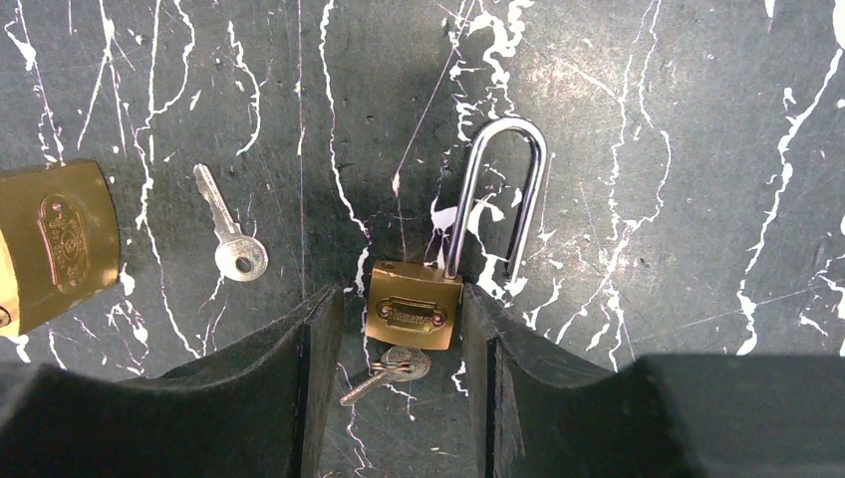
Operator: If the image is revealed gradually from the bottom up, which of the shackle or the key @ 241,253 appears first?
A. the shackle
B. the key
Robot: B.
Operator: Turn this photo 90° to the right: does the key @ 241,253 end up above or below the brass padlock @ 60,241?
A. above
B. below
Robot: B.
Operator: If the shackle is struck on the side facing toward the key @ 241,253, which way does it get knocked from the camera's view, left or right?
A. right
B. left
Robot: A.
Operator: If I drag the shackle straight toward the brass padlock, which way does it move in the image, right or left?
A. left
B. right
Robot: A.
